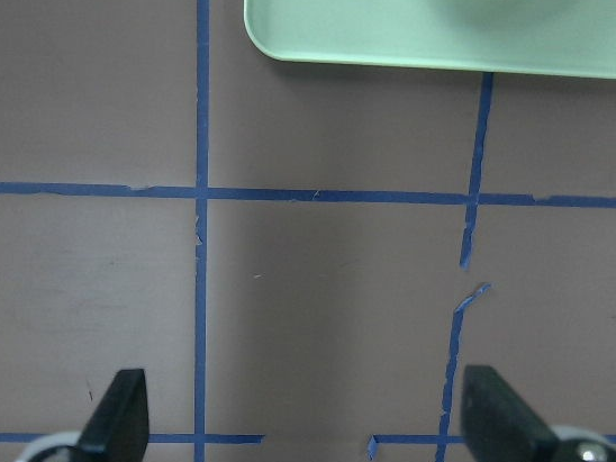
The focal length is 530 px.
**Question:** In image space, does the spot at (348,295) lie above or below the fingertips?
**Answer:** above

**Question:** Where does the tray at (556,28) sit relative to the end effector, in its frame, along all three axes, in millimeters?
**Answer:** 223 millimeters to the right, 163 millimeters up and 321 millimeters forward

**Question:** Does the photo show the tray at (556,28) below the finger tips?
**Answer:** no

